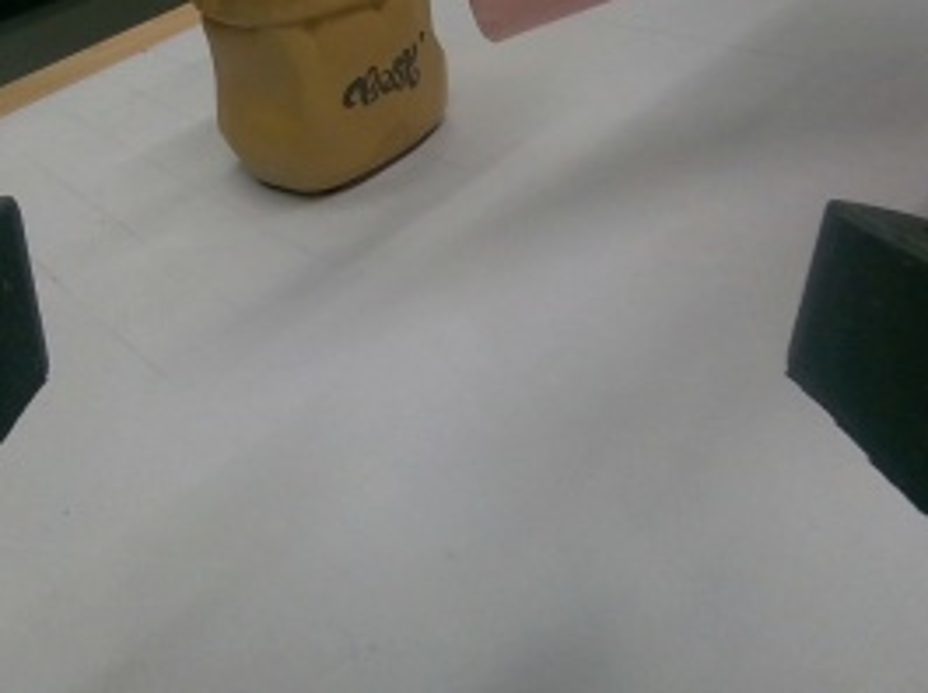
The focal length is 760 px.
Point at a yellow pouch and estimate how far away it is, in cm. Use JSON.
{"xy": [330, 54], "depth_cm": 23.3}
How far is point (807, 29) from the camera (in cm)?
29.3
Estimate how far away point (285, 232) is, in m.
0.248
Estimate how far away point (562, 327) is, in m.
0.194
